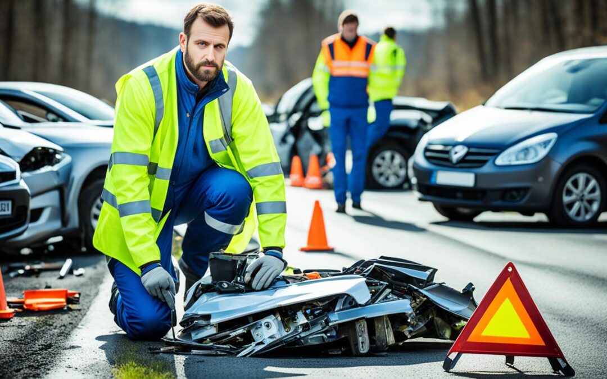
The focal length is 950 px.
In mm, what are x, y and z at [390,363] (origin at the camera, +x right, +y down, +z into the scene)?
(443, 884, 4836)

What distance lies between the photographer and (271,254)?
5.09 metres

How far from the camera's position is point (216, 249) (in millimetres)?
5824

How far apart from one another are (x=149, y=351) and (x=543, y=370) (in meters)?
2.02

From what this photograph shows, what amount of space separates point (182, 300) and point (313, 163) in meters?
8.63

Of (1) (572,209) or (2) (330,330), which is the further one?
(1) (572,209)

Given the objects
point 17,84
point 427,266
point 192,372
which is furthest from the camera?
point 17,84

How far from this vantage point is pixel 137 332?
5.25 meters

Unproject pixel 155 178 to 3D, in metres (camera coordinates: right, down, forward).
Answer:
(-0.82, -0.06, 5.29)

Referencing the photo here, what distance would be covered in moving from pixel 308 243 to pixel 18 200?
8.79 ft

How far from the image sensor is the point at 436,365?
4.83m

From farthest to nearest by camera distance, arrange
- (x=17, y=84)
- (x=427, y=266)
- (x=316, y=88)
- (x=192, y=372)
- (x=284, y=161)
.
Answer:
(x=284, y=161) > (x=316, y=88) > (x=17, y=84) > (x=427, y=266) > (x=192, y=372)

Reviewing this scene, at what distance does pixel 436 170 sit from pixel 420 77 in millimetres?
37477

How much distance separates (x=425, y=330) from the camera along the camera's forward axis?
5219 millimetres

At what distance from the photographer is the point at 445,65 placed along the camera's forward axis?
69.7 metres

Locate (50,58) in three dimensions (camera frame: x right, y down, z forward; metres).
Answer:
(-16.70, -8.64, 62.91)

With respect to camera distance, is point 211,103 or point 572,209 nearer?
point 211,103

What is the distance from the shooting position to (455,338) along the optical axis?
5324 mm

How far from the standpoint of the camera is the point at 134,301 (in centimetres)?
521

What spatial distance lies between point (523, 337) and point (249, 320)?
4.53 feet

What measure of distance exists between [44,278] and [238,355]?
10.6 ft

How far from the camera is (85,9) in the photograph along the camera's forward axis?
65.5 metres

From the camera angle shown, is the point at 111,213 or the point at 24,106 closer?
the point at 111,213
